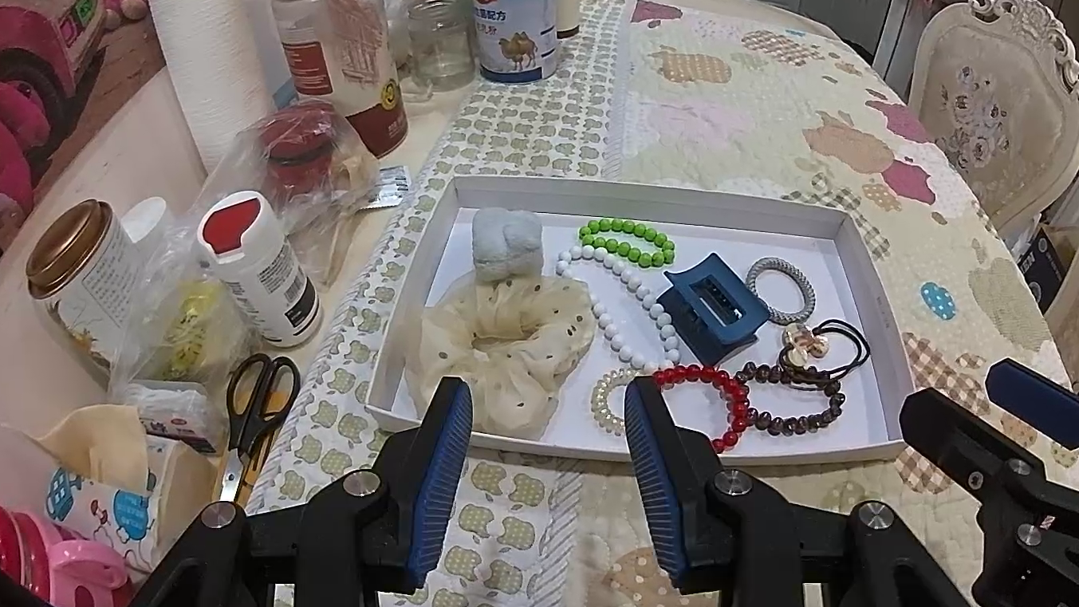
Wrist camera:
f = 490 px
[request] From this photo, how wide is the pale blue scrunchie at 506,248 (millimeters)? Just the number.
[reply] 43
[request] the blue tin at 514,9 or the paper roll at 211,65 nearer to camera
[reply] paper roll
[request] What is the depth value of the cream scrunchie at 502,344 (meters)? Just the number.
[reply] 0.289
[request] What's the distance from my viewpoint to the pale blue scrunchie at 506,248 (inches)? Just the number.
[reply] 11.7
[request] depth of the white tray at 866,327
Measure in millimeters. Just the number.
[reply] 314
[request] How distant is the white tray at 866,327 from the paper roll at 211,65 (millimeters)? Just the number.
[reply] 559
